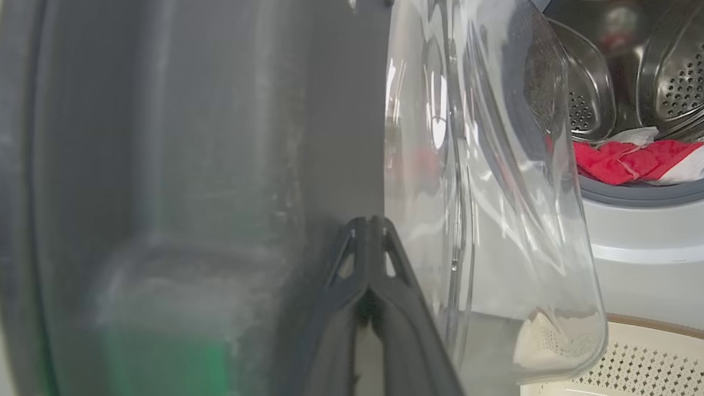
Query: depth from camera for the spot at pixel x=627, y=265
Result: 48.2 centimetres
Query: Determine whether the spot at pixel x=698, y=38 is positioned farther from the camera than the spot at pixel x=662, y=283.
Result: yes
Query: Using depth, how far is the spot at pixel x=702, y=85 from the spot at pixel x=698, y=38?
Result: 9.0 centimetres
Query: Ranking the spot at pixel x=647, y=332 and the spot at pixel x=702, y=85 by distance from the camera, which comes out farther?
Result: the spot at pixel x=702, y=85
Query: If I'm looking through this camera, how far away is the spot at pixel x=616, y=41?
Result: 65.4 centimetres
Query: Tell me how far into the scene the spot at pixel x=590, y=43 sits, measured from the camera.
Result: 67.9 centimetres
